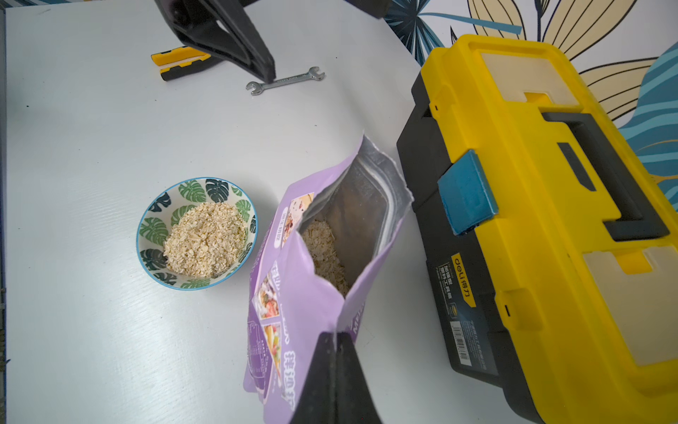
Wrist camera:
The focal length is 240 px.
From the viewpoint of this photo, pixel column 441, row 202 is 296 millimeters away.
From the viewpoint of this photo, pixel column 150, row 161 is 344 millimeters away.
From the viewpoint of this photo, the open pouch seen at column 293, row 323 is 113 millimeters away.
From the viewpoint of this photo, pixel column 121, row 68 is 399 millimeters away.
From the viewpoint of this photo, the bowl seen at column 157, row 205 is 268 millimeters away.
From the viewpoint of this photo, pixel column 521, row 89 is 250 millimeters away.
